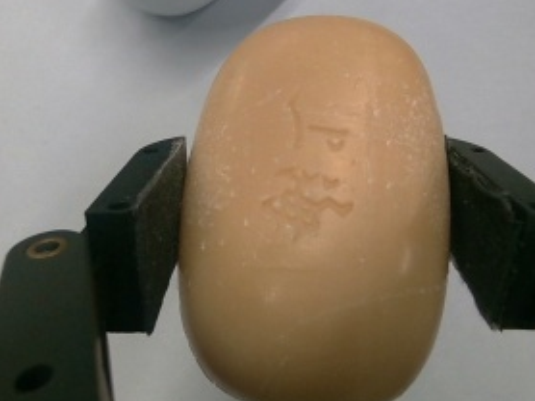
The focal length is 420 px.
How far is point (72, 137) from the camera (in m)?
0.225
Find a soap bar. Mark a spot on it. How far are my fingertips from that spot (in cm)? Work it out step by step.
Where the fingertips would meet: pixel (301, 159), depth ≈ 10.8 cm
Soap bar: pixel (314, 218), depth ≈ 7.7 cm
Forward = object depth − fingertip depth = 7.7 − 10.8 = -3.1 cm
Right of the fingertips ≈ 0.1 cm
Down from the fingertips ≈ 1.2 cm
Straight-line distance = √(forward² + right² + down²) = √((-3.1)² + 0.1² + 1.2²) = 3.3 cm
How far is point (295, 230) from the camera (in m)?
0.077
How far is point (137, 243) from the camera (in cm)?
7.3
